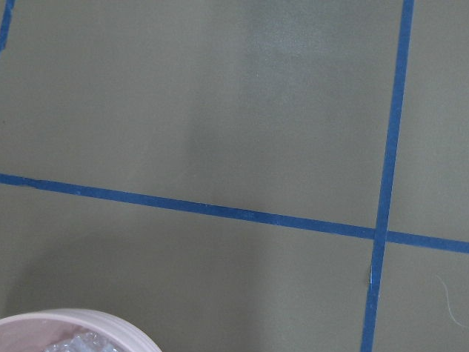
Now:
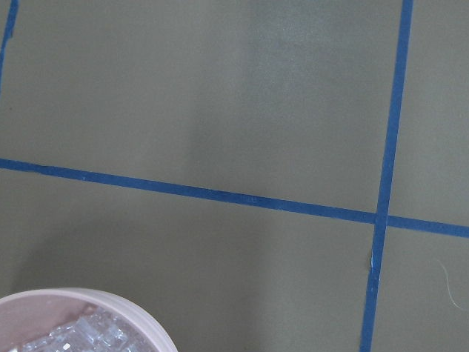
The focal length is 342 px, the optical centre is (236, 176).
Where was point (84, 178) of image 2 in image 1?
[78, 193]
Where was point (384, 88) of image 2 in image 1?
[384, 101]
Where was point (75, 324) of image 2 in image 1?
[69, 342]
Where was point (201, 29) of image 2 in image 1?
[197, 40]
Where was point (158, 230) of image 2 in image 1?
[154, 246]
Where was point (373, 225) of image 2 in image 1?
[372, 241]
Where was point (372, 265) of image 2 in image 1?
[371, 282]
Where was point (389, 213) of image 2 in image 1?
[388, 229]
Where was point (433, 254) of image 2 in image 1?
[433, 270]
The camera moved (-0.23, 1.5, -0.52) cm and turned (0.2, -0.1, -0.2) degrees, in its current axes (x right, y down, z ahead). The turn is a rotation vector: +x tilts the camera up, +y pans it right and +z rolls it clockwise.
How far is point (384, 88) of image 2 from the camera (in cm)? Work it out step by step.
In image 1: (384, 101)
Lens distortion: small
Corrected for the turn = (384, 101) rotated by (-0.2, 0.1, 0.2) degrees = (385, 103)
Shift in y = 103 - 88 = 15 px
Pixels from centre = 103 - 176 = -73 px
Depth = (focal length × move down - pixels from centre × move ahead) / shift = (342 × 1.5 - (-73) × (-0.52)) / 15 = (513 - 37.96) / 15 = 475.04 / 15 = 31.7 cm
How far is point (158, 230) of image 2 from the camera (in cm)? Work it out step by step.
In image 1: (154, 246)
Lens distortion: small
Corrected for the turn = (154, 246) rotated by (-0.2, 0.1, 0.2) degrees = (154, 247)
Shift in y = 247 - 230 = 17 px
Pixels from centre = 247 - 176 = 71 px
Depth = (focal length × move down - pixels from centre × move ahead) / shift = (342 × 1.5 - 71 × (-0.52)) / 17 = (513 - (-36.92)) / 17 = 549.92 / 17 = 32.3 cm
